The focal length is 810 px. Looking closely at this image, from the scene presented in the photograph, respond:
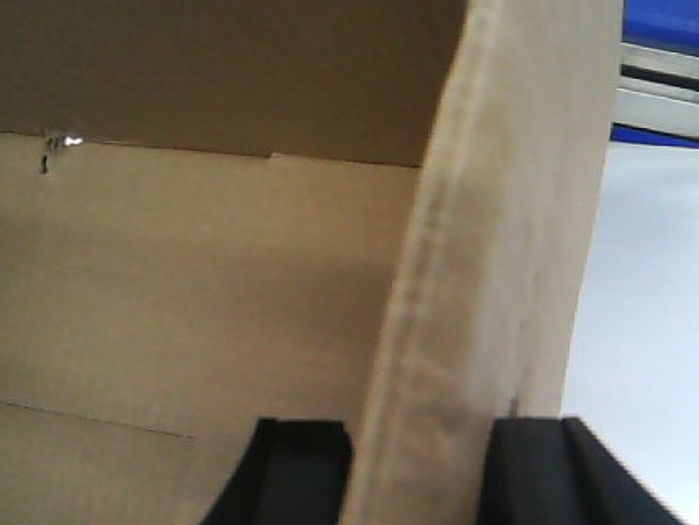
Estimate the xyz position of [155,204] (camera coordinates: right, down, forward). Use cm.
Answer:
(-9.3, -2.8, 39.3)

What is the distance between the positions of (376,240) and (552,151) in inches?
9.66

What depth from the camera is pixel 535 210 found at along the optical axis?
0.115m

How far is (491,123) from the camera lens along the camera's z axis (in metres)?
0.083

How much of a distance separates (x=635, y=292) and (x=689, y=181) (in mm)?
123

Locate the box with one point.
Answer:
(246, 286)

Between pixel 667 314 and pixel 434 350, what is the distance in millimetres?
552

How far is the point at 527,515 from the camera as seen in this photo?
0.085 metres

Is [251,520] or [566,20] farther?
[566,20]

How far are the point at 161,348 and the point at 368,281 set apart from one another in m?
0.097

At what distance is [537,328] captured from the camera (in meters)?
0.149

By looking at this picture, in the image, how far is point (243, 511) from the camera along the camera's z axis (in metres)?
0.090

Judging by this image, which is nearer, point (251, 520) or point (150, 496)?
point (251, 520)

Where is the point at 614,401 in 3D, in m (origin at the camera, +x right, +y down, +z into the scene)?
(0.184, 0.097, 0.549)

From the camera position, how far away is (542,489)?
0.290 ft

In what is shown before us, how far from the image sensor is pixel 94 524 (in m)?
0.352

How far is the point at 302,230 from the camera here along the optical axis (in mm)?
372
